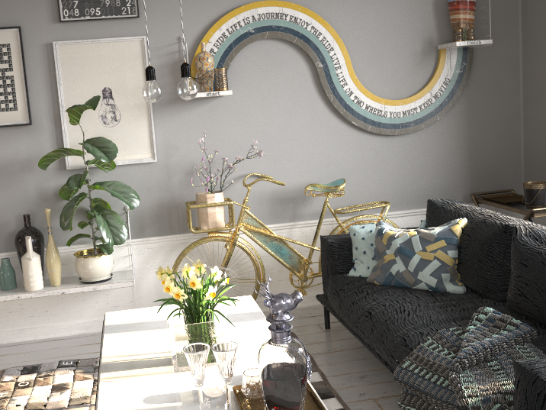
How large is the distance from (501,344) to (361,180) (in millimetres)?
2230

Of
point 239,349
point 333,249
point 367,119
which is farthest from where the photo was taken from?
point 367,119

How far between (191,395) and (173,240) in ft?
7.60

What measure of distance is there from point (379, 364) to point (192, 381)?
1595 millimetres

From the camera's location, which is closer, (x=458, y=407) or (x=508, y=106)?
(x=458, y=407)

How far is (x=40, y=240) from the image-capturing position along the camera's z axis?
413 cm

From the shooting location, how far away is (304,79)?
4.50 m

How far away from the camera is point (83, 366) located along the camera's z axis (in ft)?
12.5

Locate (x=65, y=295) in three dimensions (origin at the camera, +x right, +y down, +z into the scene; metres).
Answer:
(-1.36, 0.59, 4.36)

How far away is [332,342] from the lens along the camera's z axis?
4.01 m

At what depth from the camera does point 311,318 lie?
445cm

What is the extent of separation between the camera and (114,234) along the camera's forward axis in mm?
4047

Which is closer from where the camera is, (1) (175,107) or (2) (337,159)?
(1) (175,107)

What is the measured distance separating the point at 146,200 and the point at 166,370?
210 cm

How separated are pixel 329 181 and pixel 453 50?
1.22m

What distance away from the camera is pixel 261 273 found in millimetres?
4454

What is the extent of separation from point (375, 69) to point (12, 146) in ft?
8.00

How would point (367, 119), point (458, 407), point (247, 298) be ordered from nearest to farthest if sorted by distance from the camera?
point (458, 407)
point (247, 298)
point (367, 119)

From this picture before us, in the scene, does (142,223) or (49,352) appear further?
(142,223)

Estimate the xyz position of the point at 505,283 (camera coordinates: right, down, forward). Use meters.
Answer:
(1.10, 0.37, 3.29)

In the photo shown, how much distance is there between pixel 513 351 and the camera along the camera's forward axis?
256 centimetres

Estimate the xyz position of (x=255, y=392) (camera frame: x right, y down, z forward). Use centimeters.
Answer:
(-6, 59, 214)

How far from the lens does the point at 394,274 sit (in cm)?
360
